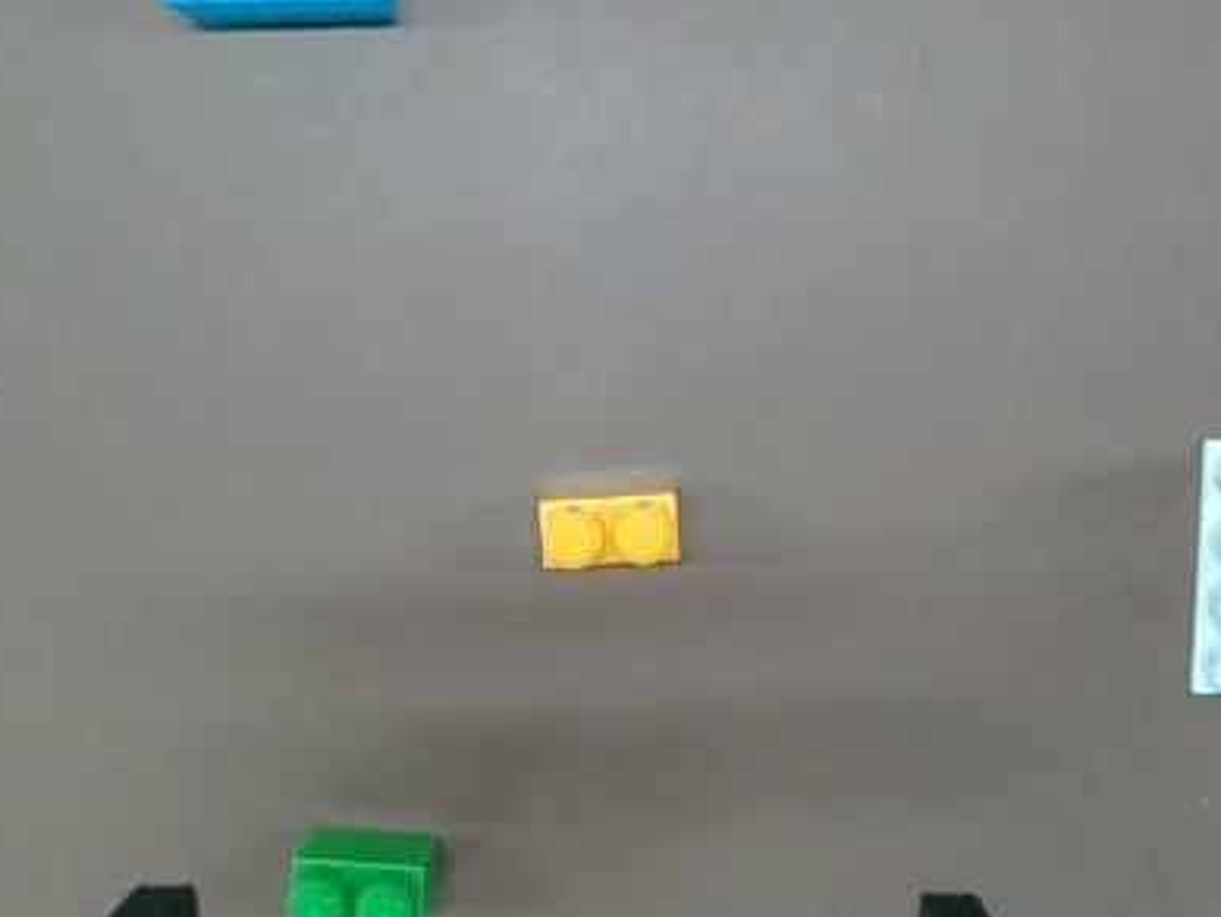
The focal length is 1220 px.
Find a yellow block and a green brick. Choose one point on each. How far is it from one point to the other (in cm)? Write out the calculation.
Yellow block: at (626, 526), depth ≈ 54.1 cm
Green brick: at (368, 877), depth ≈ 56.4 cm
Gap across the image ≈ 20.4 cm
Depth gap = 56.4 − 54.1 = 2.3 cm
Total distance = √(gap across the image² + depth gap²) = √(20.4² + 2.3²) = 20.5 cm
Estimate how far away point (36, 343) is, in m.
0.573
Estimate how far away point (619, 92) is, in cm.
56.5
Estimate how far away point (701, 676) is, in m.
0.598
